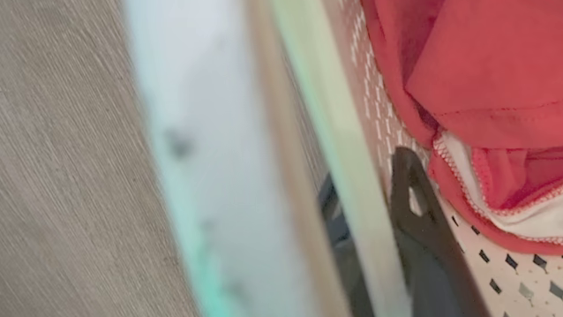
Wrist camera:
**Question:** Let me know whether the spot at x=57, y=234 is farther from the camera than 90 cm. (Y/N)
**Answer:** N

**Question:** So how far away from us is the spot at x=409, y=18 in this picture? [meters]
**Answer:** 0.137 m

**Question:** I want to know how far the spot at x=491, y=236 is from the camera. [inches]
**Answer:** 6.1 in

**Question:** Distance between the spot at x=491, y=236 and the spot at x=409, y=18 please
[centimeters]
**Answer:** 8.8 cm

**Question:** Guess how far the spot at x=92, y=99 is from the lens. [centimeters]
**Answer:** 42.5 cm

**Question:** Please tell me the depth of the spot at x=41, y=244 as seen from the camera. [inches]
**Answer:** 19.6 in

